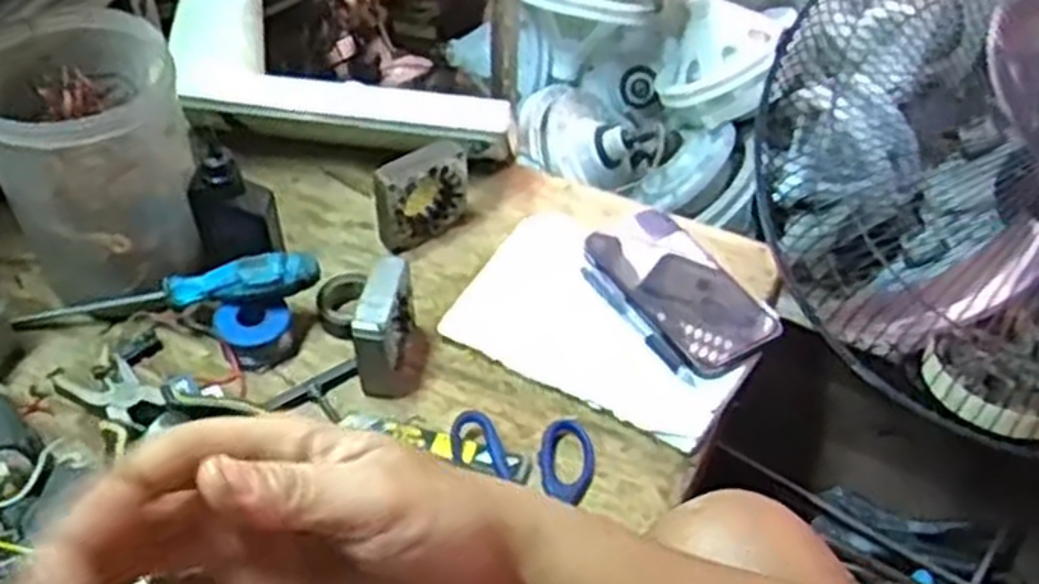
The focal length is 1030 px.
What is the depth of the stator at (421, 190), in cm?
82.0
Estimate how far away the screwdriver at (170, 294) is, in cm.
76.5
